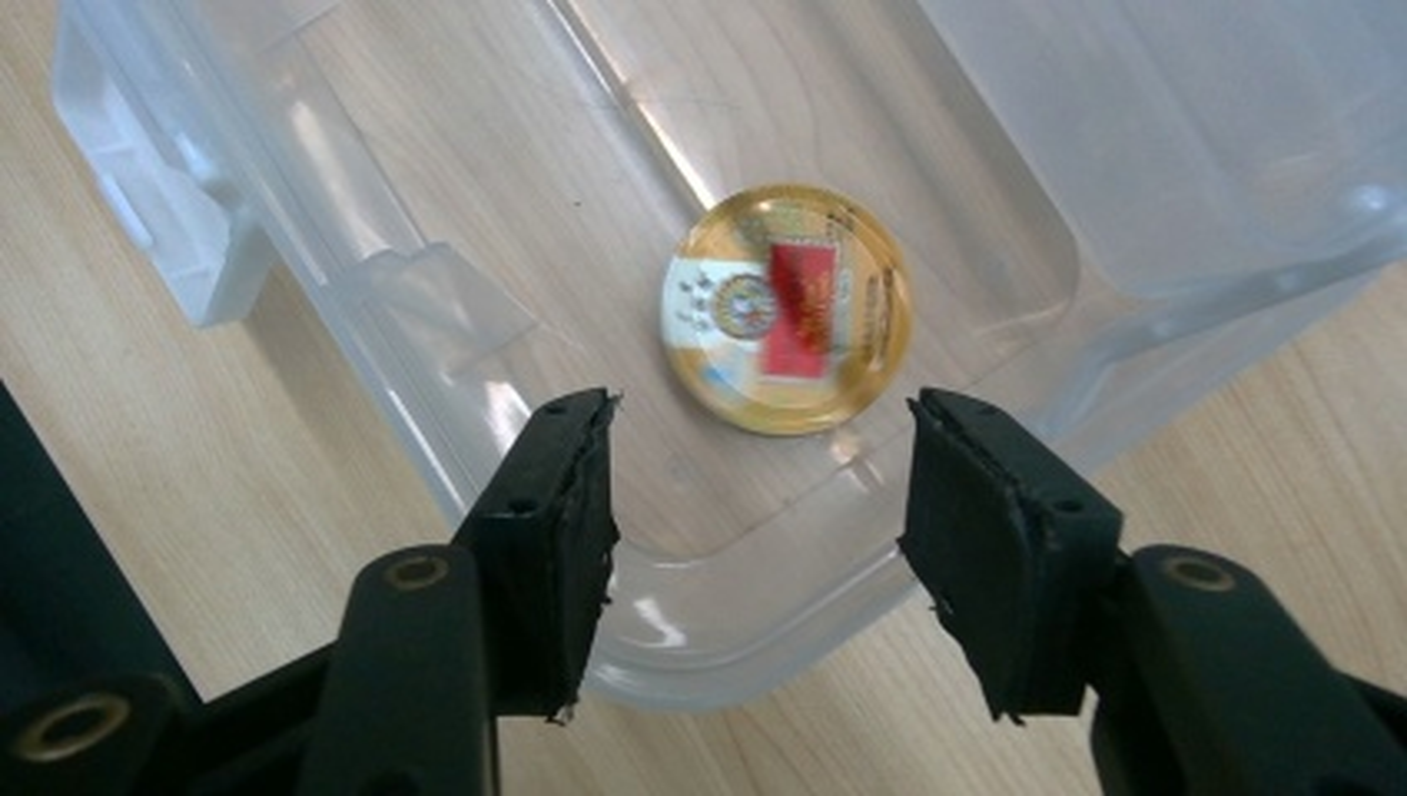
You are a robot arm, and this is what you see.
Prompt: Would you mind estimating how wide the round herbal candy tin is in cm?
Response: It measures about 7.2 cm.

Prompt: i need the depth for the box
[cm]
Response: Maybe 23.4 cm.

